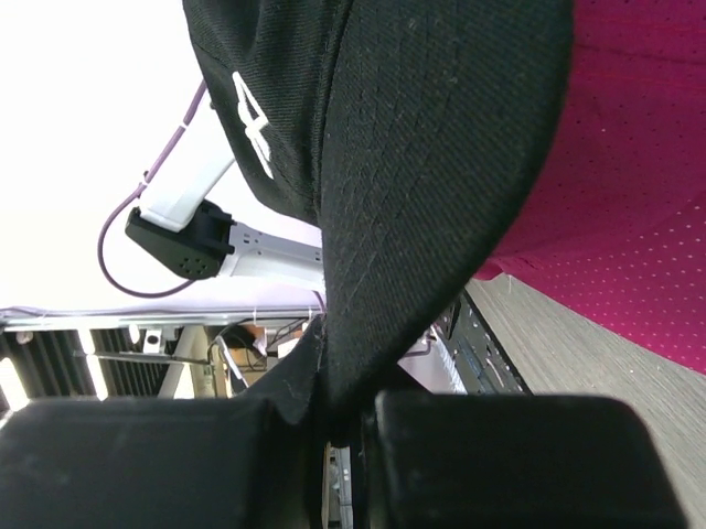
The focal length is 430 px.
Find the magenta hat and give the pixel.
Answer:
(640, 165)

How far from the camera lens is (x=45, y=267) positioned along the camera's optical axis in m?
0.95

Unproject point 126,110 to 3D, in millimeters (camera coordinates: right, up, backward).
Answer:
(-419, 302, -815)

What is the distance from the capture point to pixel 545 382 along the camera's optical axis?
1.299 ft

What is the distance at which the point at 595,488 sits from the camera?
0.03m

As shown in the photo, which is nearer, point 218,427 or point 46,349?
point 218,427

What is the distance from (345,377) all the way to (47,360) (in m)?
3.69

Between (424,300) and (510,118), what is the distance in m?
0.04

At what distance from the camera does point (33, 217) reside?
89.6 cm

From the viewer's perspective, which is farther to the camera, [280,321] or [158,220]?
[280,321]

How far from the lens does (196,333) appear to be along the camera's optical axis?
3.606 feet

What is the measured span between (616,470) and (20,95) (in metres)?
1.03

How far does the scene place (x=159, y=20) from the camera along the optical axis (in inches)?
29.44

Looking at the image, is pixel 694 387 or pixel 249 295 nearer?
pixel 694 387

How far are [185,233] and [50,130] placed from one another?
52.1 centimetres

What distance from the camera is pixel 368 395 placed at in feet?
0.27

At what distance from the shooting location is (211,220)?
0.56m

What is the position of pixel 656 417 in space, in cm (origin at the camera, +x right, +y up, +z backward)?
(19.4, -9.3, -26.9)
